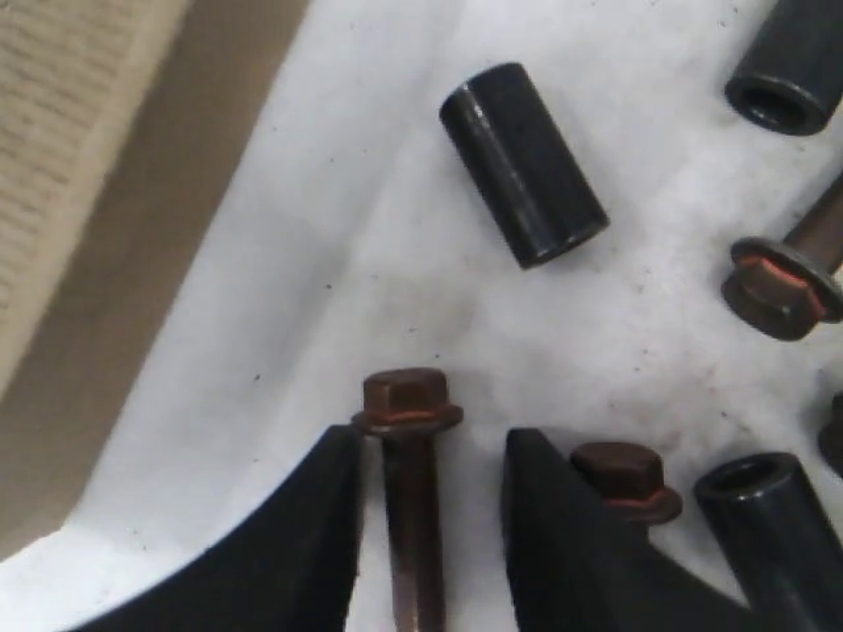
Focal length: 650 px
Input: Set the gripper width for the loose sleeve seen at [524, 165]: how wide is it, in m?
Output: 0.016 m
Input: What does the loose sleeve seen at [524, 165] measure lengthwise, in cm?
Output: 3.5 cm
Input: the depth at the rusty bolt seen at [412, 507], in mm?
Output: 113 mm
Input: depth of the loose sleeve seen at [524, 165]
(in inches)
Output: 4.4 in
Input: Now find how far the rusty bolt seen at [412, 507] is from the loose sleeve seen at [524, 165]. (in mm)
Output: 62 mm
